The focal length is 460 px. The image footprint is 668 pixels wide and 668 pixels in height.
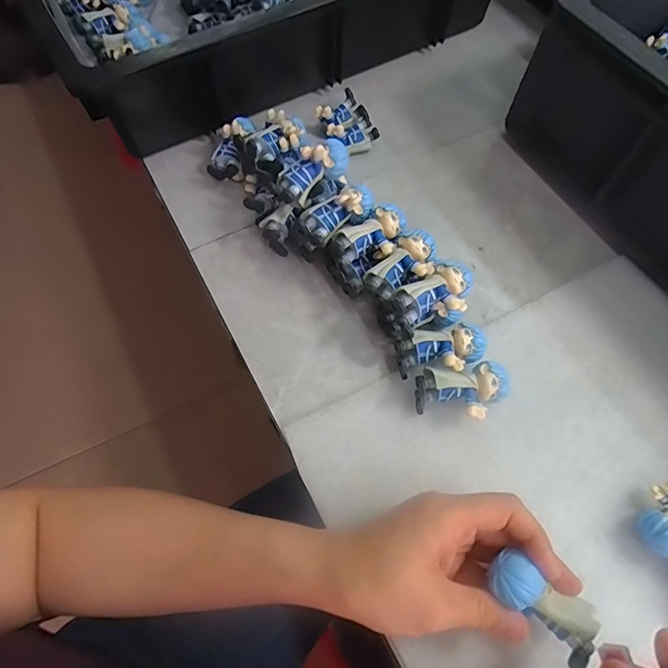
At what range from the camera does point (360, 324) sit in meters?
0.349

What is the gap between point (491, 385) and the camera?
298 mm

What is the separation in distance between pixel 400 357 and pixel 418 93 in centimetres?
29.5

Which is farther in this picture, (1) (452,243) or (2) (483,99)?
(2) (483,99)

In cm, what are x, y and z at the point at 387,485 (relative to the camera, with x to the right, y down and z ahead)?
(3.4, 9.7, 29.1)

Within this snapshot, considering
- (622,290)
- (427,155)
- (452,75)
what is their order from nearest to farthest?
(622,290)
(427,155)
(452,75)

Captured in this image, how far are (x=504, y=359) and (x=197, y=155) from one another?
0.318 meters

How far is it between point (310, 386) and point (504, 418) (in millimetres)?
136

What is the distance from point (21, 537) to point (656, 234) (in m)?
0.469

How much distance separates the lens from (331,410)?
31.3cm

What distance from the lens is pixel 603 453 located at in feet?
1.003

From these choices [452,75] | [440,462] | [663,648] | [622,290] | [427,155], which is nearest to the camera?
[663,648]

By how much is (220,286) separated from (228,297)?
1.2 centimetres

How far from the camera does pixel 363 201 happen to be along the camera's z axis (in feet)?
1.114

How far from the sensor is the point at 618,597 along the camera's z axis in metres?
0.271

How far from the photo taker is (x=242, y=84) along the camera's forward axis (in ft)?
1.335

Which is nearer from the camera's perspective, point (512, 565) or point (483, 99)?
point (512, 565)

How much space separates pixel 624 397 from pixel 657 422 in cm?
2.6

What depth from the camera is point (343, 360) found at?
1.098ft

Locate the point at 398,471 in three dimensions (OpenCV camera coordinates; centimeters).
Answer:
(4.2, 8.9, 29.6)

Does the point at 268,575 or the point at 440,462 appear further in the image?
the point at 440,462

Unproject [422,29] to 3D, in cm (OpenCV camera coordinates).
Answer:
(9.2, -31.6, 47.5)

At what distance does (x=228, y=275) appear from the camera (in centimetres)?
36.1
